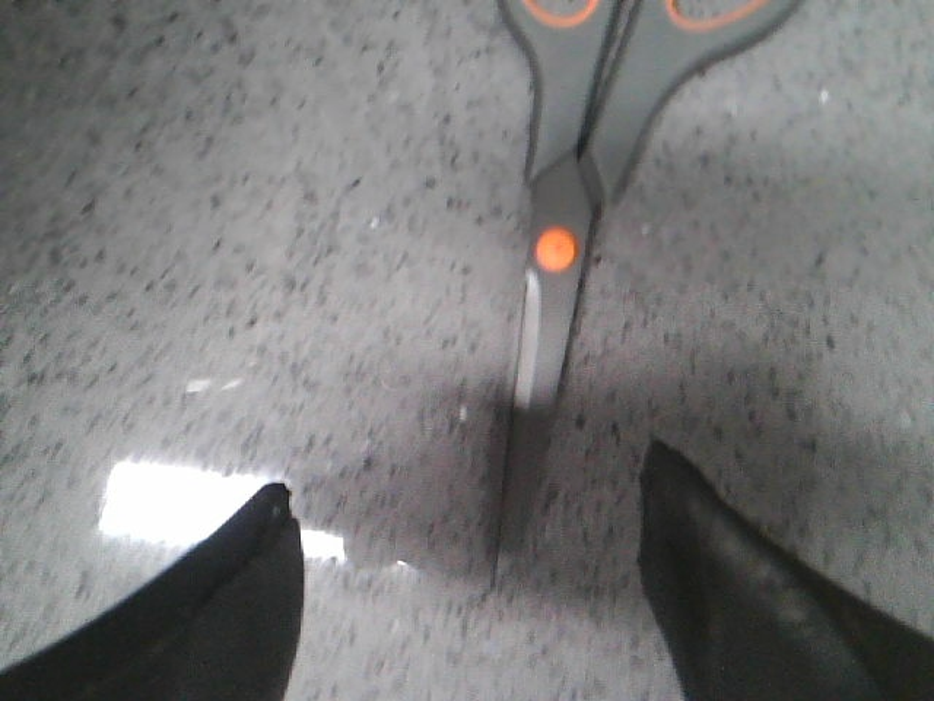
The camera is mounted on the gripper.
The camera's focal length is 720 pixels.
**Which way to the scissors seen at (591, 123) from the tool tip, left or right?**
right

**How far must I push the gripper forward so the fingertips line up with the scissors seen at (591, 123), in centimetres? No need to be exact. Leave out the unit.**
9

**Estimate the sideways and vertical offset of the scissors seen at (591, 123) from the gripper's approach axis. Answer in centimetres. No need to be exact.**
right 3, up 6

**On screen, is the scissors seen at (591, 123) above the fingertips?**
yes

